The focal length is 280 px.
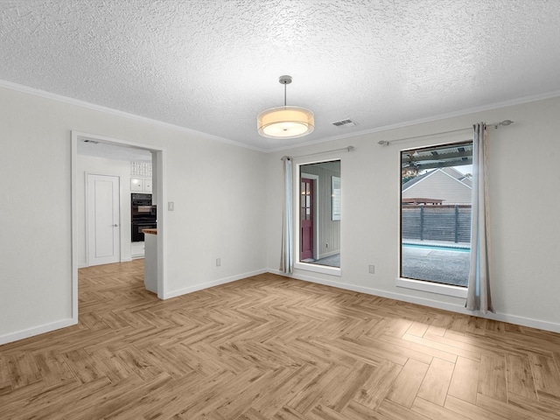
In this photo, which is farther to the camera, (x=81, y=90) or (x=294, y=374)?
(x=81, y=90)

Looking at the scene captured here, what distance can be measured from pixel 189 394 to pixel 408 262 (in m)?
5.19

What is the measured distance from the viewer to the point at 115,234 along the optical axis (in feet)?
22.3

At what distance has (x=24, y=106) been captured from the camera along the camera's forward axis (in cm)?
285

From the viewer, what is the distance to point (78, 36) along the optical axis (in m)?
2.02

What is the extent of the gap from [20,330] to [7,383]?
3.15ft

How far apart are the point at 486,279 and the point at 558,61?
2.23 m

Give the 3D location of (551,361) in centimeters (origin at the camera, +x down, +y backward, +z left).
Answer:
(128, -237, -229)

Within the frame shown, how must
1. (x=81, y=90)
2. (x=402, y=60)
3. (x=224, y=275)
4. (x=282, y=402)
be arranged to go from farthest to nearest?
(x=224, y=275) > (x=81, y=90) > (x=402, y=60) > (x=282, y=402)

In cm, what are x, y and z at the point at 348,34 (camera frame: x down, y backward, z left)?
(-125, -201, -49)

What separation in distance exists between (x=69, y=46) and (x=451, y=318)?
15.1 ft

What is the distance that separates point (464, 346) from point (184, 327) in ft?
9.25

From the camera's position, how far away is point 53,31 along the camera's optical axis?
1.95 meters

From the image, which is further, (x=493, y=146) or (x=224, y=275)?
(x=224, y=275)

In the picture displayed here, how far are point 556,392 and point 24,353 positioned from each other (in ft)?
14.0

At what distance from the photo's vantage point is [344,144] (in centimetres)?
463

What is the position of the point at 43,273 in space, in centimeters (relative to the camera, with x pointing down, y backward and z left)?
(67, -298, 250)

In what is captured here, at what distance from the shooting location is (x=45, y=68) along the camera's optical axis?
2.47m

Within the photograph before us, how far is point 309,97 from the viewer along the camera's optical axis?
3.13 m

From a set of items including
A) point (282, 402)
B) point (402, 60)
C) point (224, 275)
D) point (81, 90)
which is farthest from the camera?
point (224, 275)

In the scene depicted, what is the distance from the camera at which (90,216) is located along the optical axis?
641cm

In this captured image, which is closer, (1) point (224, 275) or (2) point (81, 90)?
(2) point (81, 90)

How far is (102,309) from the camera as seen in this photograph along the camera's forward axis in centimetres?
365
